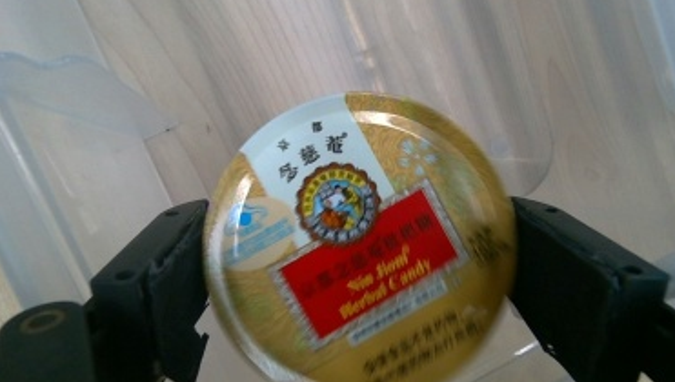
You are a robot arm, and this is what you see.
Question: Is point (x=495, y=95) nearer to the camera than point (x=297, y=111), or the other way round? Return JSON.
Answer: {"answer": "point (x=297, y=111)"}

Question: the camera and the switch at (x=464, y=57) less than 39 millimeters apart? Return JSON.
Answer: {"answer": null}

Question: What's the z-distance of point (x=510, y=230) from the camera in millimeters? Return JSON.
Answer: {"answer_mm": 84}

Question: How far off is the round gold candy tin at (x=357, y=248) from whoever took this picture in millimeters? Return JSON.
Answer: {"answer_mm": 79}

